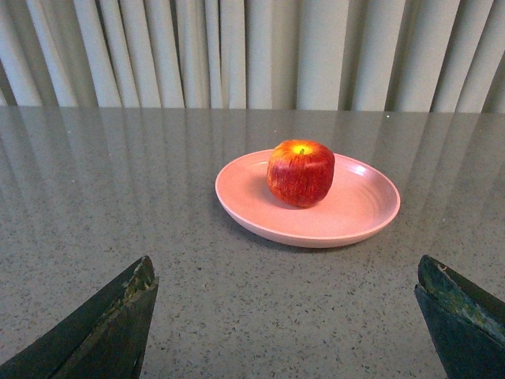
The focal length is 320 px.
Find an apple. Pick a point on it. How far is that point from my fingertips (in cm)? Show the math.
Where the fingertips would meet: pixel (280, 260), depth ~ 10.2 cm
Apple: pixel (300, 173), depth ~ 30.7 cm
Forward = object depth - fingertip depth = 30.7 - 10.2 = 20.5 cm
Right of the fingertips ~ 3.8 cm
Down from the fingertips ~ -4.2 cm
Total distance = sqrt(forward**2 + right**2 + down**2) = sqrt(20.5**2 + 3.8**2 + (-4.2)**2) = 21.3 cm
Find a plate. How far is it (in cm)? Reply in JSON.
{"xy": [359, 207], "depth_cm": 34.5}
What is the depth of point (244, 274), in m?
0.26
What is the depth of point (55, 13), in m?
0.63
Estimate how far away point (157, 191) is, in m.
0.38
